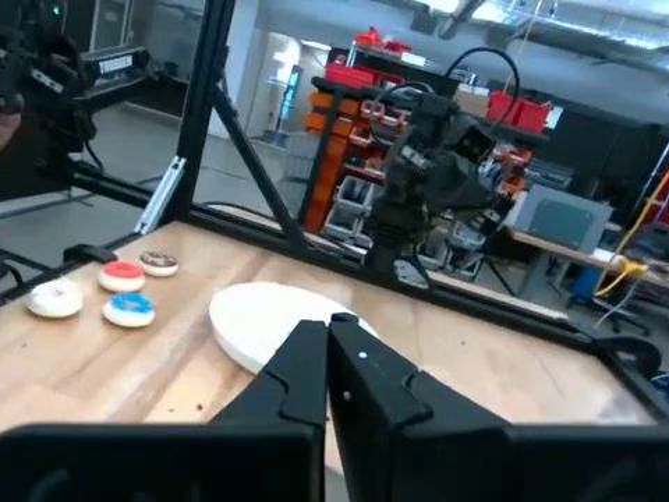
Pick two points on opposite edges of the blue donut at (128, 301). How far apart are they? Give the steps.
Actual span ≈ 3.8 cm
Edge pixels: (112, 303), (151, 303)
Span in pixels = 151 − 112 = 39 px
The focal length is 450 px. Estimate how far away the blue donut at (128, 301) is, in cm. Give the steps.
Depth = focal length × actual span ÷ span in pixels = 450 × 3.8 ÷ 39 = 43.8 cm
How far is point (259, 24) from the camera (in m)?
4.532
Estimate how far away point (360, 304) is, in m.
0.642
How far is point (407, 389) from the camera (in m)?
0.066
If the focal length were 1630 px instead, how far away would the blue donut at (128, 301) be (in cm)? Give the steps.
Depth = focal length × actual span ÷ span in pixels = 1630 × 3.8 ÷ 39 = 158.8 cm
